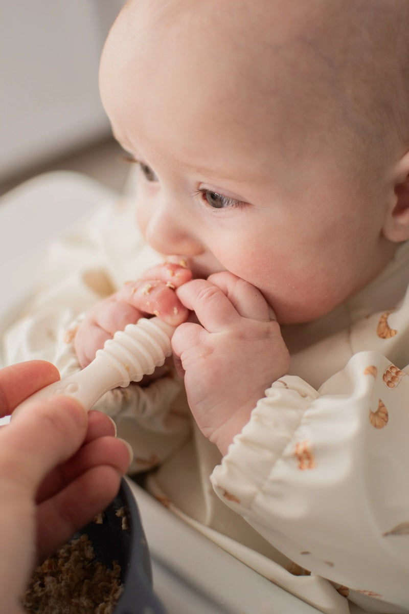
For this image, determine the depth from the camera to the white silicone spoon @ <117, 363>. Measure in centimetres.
39.2 centimetres
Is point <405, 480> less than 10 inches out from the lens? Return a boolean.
false
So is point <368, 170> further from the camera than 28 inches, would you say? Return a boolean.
false
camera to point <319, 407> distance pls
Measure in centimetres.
38.9 centimetres
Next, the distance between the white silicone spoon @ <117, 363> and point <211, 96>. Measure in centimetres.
11.9 centimetres
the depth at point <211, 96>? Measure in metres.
0.377 metres
